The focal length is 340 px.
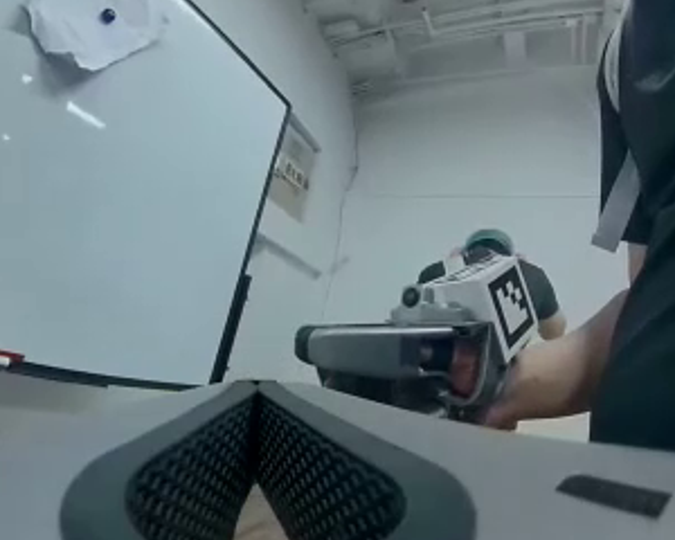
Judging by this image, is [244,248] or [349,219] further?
[349,219]

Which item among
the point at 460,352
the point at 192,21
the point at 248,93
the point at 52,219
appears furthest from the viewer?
the point at 248,93

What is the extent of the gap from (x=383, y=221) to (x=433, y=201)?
368mm

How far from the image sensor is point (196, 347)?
0.805 metres

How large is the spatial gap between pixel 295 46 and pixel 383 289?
163.5 cm

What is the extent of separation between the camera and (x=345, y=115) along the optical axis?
2438mm

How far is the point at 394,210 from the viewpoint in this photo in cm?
240.2

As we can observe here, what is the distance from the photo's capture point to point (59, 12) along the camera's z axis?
37.4cm

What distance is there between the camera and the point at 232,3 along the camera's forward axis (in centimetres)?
125.6

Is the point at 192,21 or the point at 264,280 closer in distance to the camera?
the point at 192,21

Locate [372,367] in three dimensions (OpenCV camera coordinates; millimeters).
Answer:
(22, 60, 214)

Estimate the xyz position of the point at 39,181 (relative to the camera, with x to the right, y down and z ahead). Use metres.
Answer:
(-0.506, -0.139, 0.426)

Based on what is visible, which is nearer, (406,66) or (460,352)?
(460,352)

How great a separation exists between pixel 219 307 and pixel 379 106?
2.349 meters

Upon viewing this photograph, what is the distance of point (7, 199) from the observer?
38.4cm

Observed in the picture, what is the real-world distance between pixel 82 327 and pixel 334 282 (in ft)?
6.156

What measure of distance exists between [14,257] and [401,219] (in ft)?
7.305

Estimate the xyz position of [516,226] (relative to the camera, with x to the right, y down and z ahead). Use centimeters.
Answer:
(115.6, -25.0, 216.2)

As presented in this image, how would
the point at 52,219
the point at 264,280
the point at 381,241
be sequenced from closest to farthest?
the point at 52,219 < the point at 264,280 < the point at 381,241

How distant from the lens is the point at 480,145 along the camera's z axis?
234.2 centimetres

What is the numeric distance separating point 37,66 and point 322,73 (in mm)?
2028

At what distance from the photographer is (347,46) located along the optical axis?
216.9 cm

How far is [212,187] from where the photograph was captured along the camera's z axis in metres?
0.784
